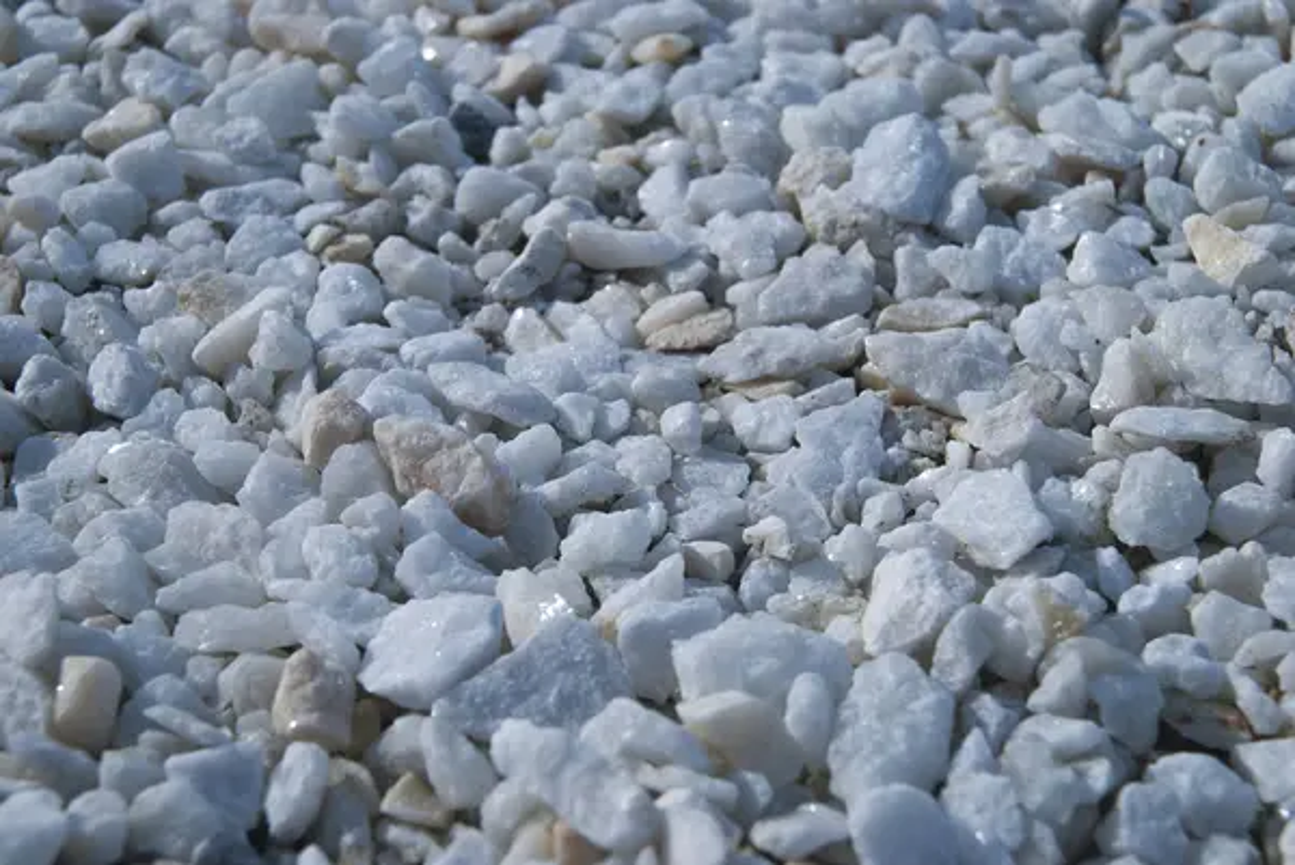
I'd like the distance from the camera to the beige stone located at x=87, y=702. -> around 15.5 inches
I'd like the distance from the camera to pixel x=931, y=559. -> around 16.5 inches
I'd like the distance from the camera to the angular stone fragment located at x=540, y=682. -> around 15.8 inches
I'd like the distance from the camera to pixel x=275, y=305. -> around 19.1 inches
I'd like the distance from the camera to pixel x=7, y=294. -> around 19.5 inches
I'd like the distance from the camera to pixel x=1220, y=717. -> around 16.0 inches
